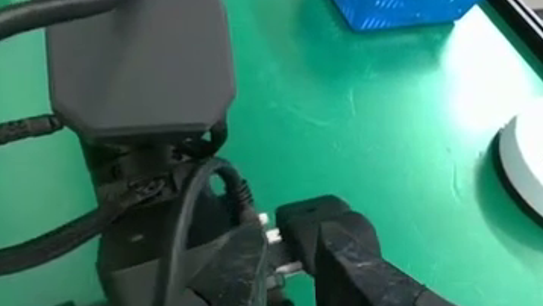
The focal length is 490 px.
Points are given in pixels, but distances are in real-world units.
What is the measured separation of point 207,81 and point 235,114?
0.218 meters

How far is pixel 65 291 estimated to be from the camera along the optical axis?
271 millimetres

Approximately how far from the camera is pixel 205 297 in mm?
70

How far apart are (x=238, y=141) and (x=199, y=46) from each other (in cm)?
20.4

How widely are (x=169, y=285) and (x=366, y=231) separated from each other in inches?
4.11

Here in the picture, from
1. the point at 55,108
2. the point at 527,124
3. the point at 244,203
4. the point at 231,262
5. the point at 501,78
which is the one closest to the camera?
the point at 231,262

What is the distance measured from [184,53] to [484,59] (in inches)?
15.73

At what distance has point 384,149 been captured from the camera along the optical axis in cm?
38.4

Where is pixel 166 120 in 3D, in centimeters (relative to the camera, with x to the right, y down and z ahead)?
(-3.2, -1.0, 15.0)

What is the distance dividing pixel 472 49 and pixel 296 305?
1.058 feet

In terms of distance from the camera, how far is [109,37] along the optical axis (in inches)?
5.89

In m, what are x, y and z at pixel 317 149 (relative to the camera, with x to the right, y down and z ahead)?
(0.034, -0.003, 0.371)

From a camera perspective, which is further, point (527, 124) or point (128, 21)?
point (527, 124)

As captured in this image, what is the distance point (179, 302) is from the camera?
6.9cm

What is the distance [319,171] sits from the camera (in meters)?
0.359

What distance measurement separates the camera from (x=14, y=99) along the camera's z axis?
0.341m

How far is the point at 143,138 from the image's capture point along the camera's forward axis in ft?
0.502

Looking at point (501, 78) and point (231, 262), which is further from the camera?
point (501, 78)

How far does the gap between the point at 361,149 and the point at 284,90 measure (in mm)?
78

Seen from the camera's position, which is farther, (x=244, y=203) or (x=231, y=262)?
(x=244, y=203)

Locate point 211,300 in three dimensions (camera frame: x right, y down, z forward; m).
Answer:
(-0.009, 0.021, 0.069)

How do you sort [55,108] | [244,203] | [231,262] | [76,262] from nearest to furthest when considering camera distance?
[231,262] → [55,108] → [244,203] → [76,262]

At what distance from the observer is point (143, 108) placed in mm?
149
